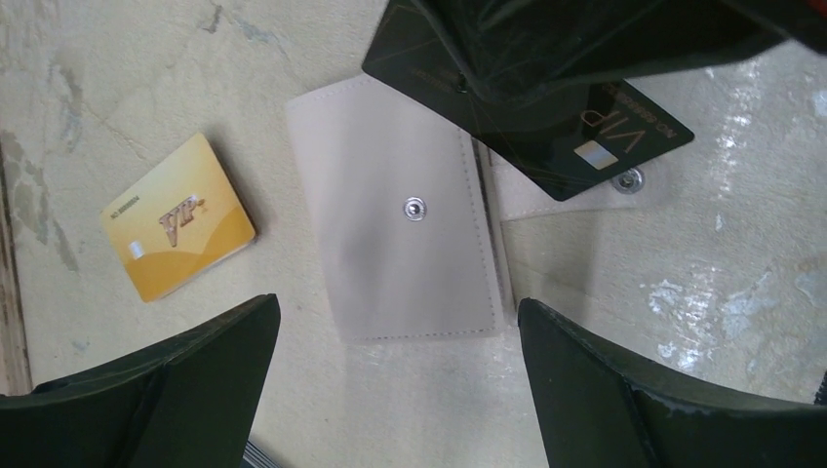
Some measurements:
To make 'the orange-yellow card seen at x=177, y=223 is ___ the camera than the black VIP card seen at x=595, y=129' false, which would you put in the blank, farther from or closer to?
Closer to
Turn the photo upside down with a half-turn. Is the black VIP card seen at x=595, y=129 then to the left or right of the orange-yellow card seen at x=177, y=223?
Left
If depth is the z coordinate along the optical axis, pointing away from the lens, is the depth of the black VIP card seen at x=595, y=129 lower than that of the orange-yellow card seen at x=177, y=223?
Yes
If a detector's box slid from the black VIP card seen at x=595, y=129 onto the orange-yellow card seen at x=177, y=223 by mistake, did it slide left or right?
Left
